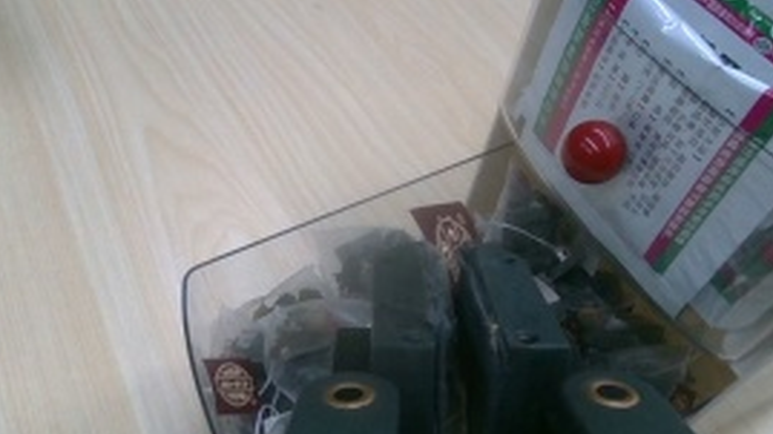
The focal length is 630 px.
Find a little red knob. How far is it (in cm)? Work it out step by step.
Pixel: (593, 145)
Edges: (561, 152), (625, 152)
Span in the image = 625 - 561 = 64 px
Actual span ≈ 1.6 cm
Depth = focal length × actual span / span in the image = 630 × 1.6 / 64 = 15.8 cm
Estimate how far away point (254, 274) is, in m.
0.223
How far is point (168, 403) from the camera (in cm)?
24.8
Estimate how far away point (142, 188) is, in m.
0.318
